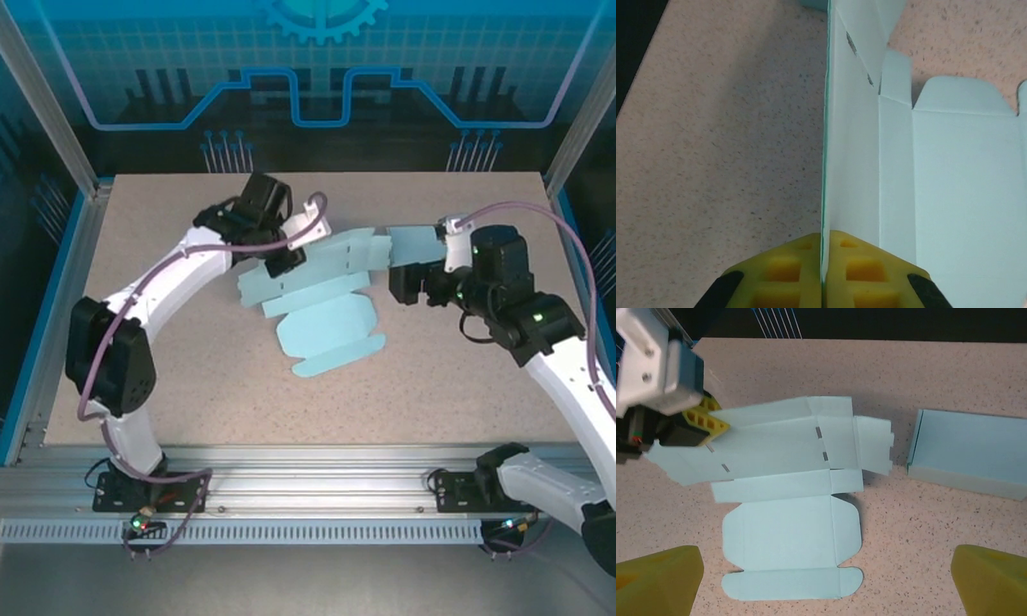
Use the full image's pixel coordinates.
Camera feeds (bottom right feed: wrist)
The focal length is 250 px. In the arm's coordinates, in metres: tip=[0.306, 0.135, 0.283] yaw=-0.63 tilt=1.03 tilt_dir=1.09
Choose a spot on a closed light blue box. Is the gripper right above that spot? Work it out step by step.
Closed light blue box: pixel (969, 452)
Going straight down, the gripper lands at: (875, 600)
Gap right in the image ~ 0.147 m
Gap up in the image ~ 0.172 m
Image right, in the arm's axes = (cos(yaw), sin(yaw)) = (cos(-0.63), sin(-0.63)) = (0.808, -0.589)
Image up, in the arm's axes = (-sin(yaw), cos(yaw)) = (0.589, 0.808)
Move = gap right * image right + gap up * image up = 0.147 * (0.808, -0.589) + 0.172 * (0.589, 0.808) = (0.220, 0.052) m
New position = tip + move = (0.306, 0.135) + (0.220, 0.052) = (0.526, 0.187) m
Distance to move = sqrt(0.220**2 + 0.052**2) = 0.226 m
Lined up (within 0.02 m)? 0.226 >= 0.02, so no
